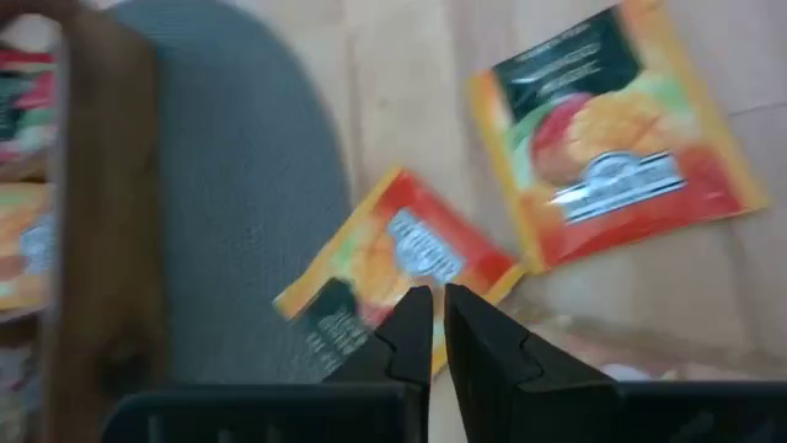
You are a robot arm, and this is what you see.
the brown wooden tray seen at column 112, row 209 horizontal offset from tool tip (cm; positive means right)	-15.1
measured fingertip distance to the orange-yellow tea sachet (cm)	4.0
